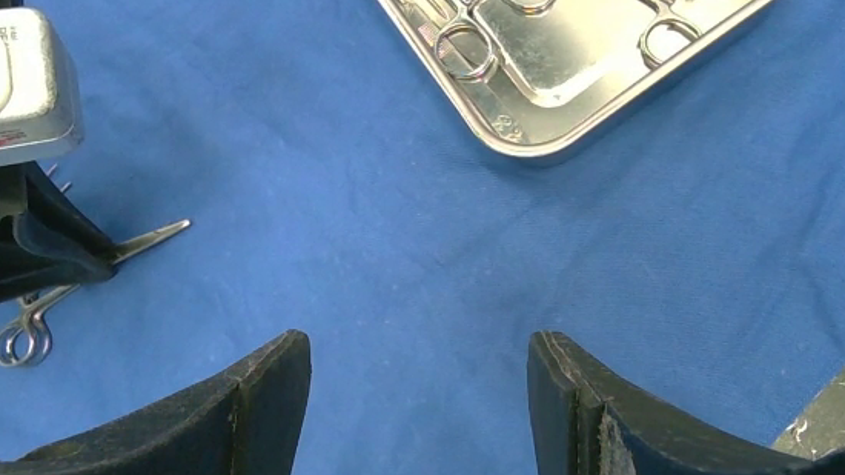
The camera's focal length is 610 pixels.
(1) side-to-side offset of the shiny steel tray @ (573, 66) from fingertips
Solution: 7.0 cm right.
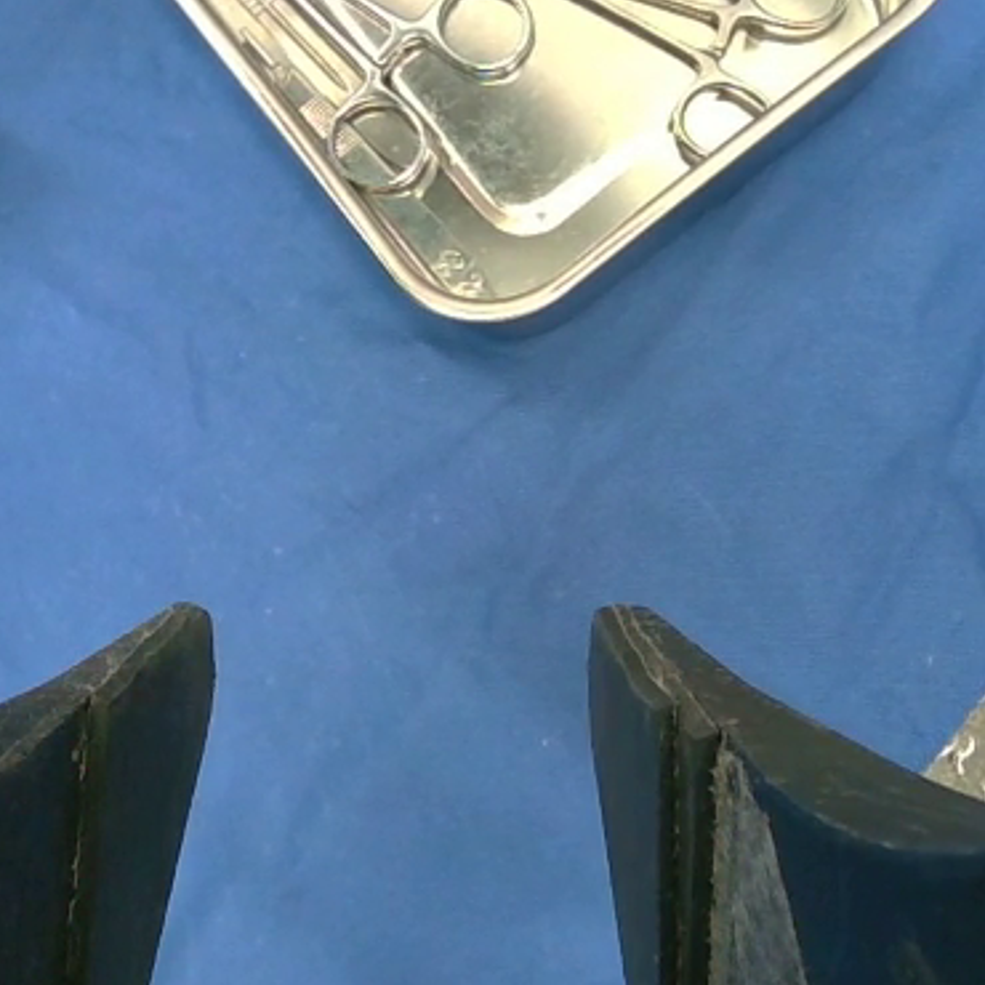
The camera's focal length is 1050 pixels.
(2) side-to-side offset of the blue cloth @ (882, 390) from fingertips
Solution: 12.0 cm right.
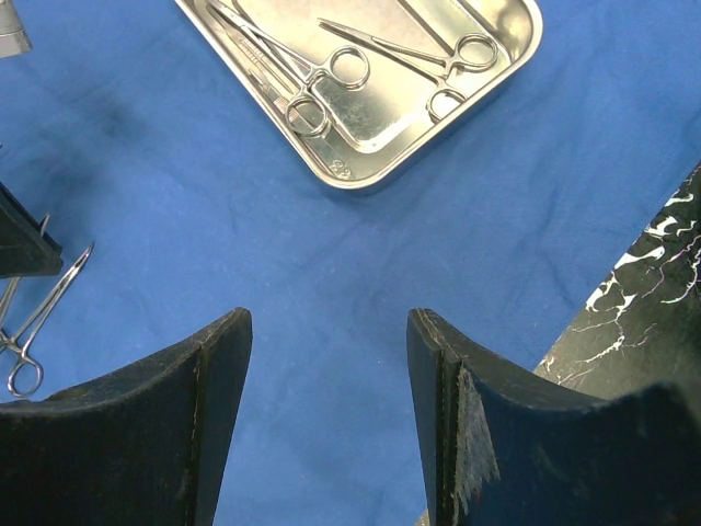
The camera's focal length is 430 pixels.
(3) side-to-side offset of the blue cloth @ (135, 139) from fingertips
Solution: 15.1 cm left.
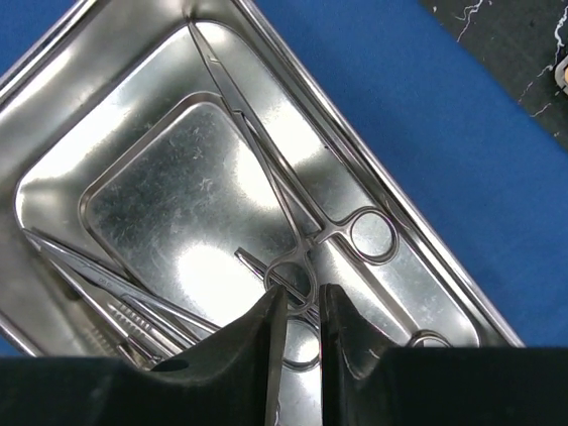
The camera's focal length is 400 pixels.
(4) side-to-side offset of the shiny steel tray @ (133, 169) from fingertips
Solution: 8.2 cm left.
